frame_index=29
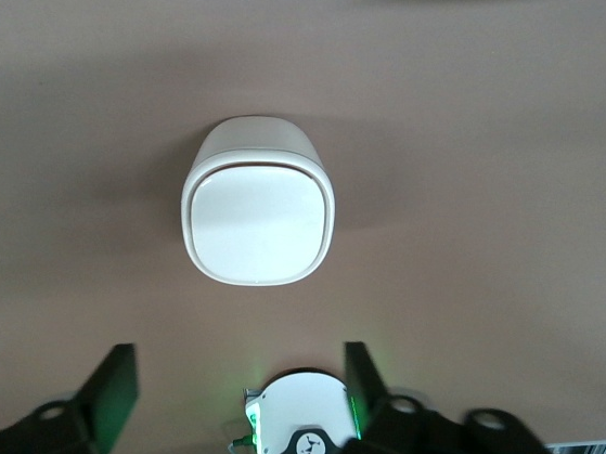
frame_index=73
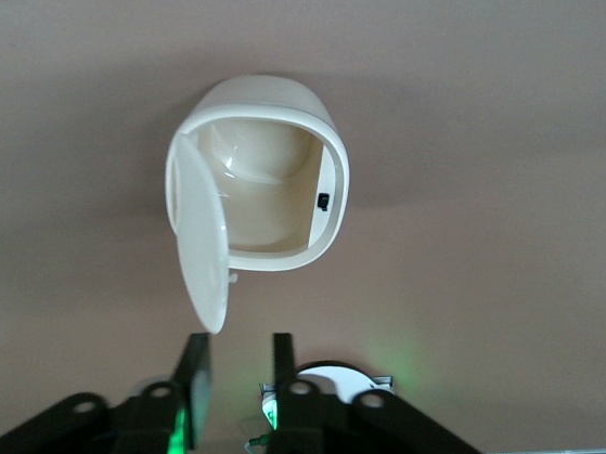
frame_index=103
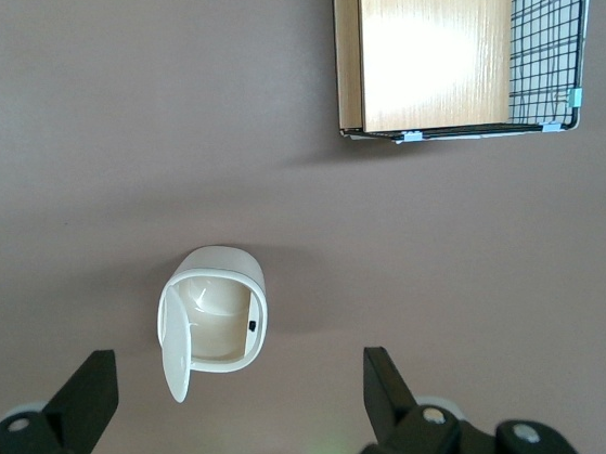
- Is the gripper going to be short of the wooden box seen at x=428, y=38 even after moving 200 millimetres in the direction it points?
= yes
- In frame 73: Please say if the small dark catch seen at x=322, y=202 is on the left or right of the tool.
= right
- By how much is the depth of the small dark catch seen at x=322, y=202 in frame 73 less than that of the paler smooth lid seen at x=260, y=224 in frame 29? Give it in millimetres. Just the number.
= 53
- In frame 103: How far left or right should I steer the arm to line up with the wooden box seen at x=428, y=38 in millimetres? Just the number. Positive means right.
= 177
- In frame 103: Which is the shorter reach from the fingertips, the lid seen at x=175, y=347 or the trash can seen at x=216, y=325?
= lid
